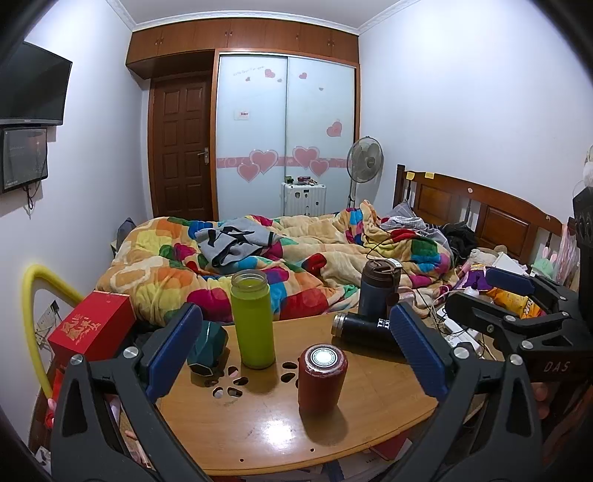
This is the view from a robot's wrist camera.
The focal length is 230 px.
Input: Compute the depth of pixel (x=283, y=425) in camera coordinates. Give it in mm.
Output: It's roughly 256mm from the lens.
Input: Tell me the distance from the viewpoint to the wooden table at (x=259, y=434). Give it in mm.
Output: 238mm from the camera.
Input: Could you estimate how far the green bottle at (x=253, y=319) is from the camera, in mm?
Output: Its depth is about 324mm.
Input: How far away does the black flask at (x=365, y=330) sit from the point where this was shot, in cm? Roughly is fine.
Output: About 40cm.
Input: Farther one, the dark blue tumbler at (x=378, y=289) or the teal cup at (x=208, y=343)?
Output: The dark blue tumbler, it's more distant.
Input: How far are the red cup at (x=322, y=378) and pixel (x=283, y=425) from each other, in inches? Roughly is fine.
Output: Around 5in.
